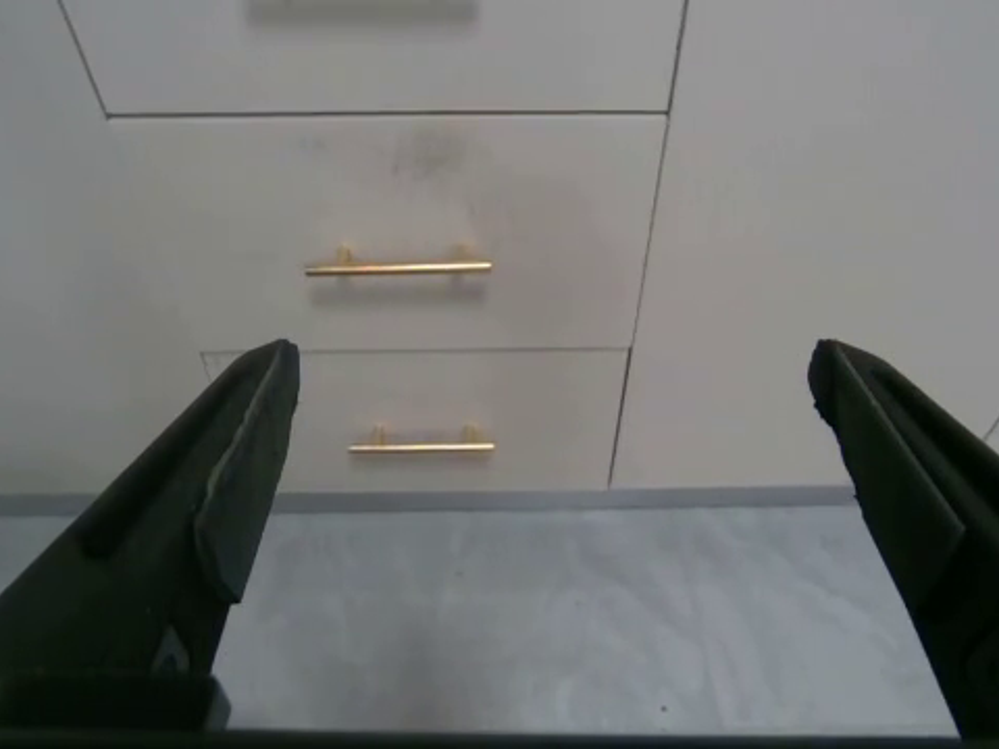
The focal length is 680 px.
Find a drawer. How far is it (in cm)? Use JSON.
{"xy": [186, 55], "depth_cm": 44.8}
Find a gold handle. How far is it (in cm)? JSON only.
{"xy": [463, 263], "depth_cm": 55.4}
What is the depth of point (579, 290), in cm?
59.5
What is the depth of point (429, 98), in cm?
47.2
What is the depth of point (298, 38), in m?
0.442
